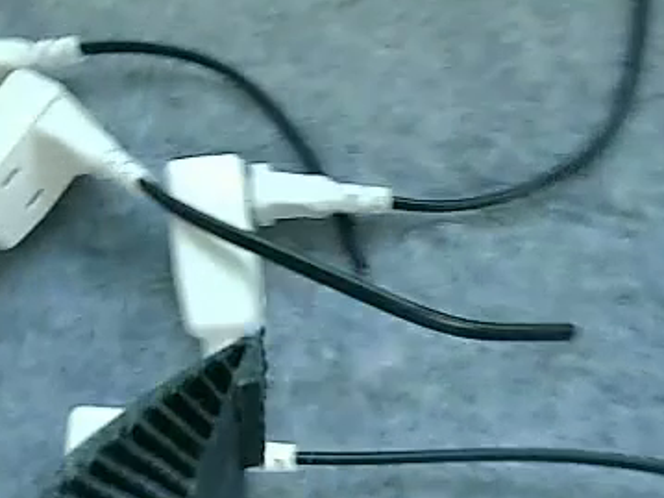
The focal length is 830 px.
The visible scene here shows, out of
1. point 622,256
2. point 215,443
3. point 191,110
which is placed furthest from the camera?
point 191,110

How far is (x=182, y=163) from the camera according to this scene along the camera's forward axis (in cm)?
22.9

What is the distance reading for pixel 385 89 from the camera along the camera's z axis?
0.255 metres

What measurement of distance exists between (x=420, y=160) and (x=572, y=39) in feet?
0.188

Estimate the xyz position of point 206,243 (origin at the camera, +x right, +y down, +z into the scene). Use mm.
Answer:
(-34, -1, 222)

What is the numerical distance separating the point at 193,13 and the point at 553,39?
4.51 inches

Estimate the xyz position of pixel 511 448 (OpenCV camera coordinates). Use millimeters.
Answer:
(47, 53, 225)

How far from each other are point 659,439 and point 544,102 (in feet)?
0.321

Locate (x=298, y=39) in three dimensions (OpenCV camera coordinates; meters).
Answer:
(-0.011, -0.066, 0.264)

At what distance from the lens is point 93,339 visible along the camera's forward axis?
25.1 centimetres

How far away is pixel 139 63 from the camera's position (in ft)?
0.891

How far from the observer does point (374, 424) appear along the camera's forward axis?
0.232m

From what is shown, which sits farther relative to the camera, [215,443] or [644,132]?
[644,132]

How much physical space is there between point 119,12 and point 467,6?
0.115 meters

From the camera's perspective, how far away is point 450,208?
23.9cm

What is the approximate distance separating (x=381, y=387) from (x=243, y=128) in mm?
91

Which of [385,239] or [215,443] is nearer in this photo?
[215,443]

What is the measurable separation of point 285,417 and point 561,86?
125mm

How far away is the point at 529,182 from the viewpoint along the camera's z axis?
239 millimetres

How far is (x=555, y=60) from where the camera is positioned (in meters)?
0.249

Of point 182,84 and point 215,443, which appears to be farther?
point 182,84

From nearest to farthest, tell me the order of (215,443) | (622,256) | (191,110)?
(215,443), (622,256), (191,110)

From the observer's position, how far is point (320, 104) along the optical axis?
25.8 centimetres
